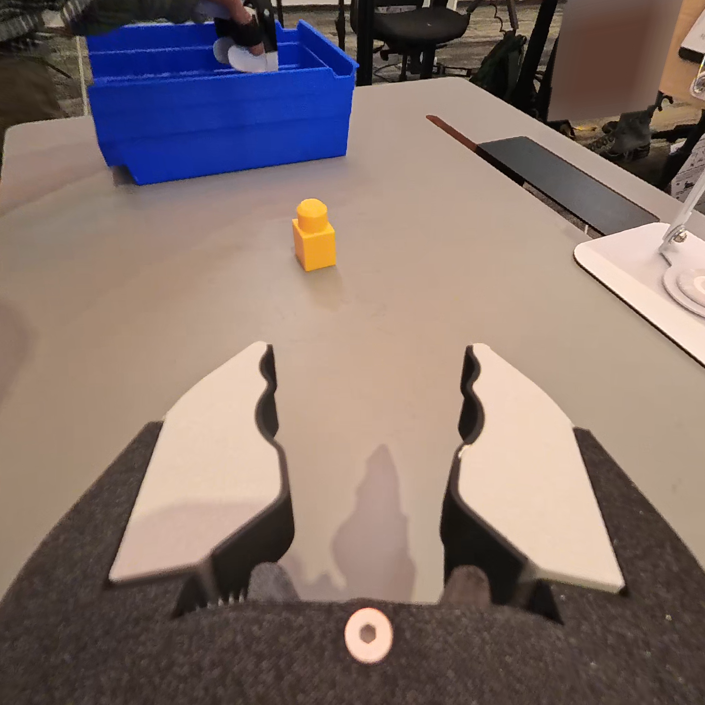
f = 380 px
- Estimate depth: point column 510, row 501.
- 69 millimetres
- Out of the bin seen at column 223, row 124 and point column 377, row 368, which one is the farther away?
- The bin seen at column 223, row 124
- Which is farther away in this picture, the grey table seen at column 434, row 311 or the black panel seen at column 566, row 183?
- The black panel
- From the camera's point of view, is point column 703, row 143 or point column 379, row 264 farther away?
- Point column 703, row 143
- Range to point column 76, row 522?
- 68 millimetres
